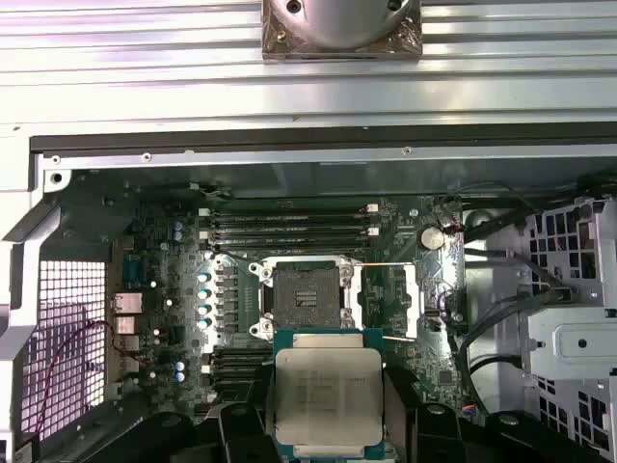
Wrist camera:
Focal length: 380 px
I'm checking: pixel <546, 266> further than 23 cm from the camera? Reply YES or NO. YES
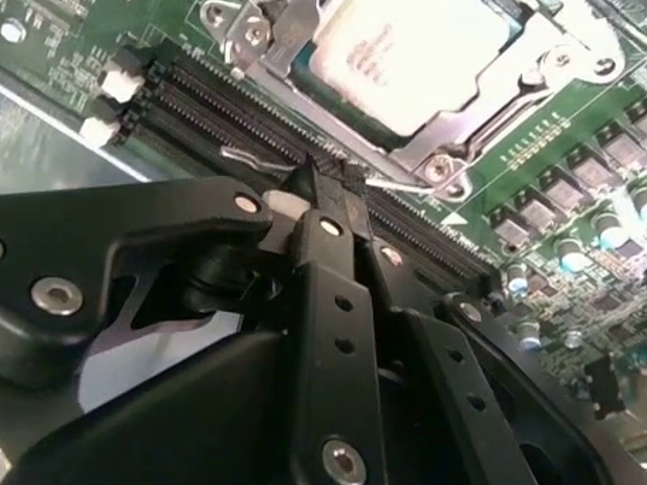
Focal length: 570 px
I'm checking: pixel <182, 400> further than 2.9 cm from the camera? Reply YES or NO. YES
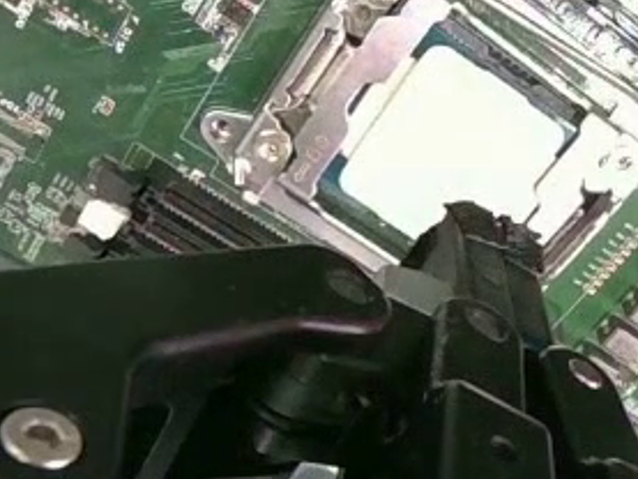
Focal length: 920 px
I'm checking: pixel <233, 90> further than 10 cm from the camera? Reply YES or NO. YES
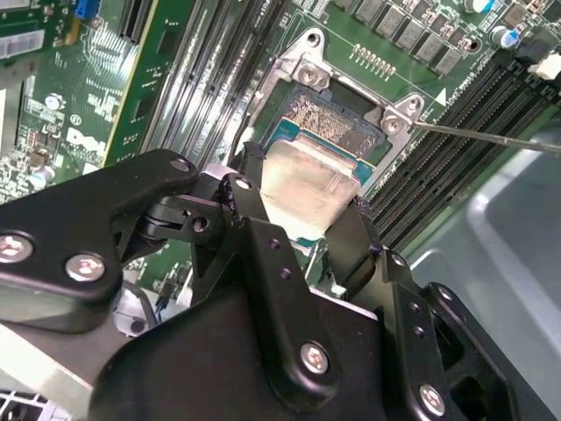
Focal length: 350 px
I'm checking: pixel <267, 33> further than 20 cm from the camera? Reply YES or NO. NO
